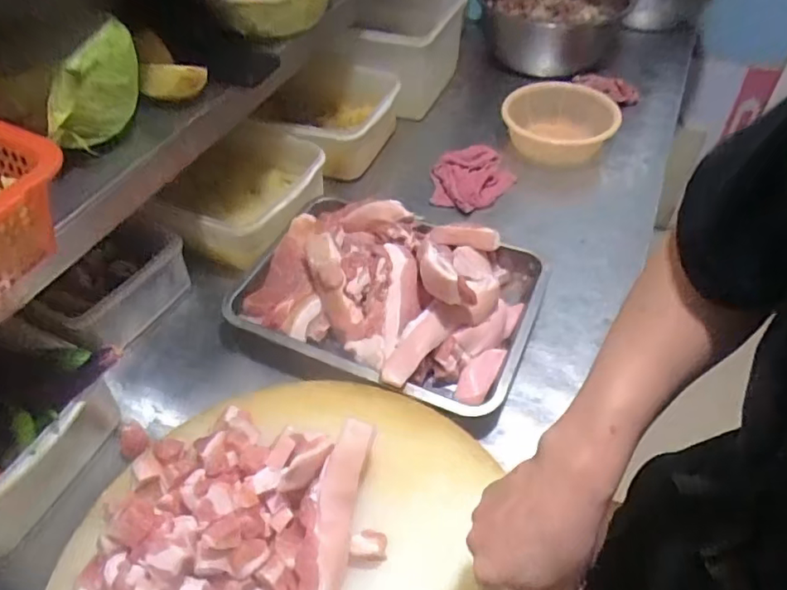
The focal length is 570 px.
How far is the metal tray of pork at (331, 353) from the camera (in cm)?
68.5
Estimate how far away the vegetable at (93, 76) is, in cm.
52.1
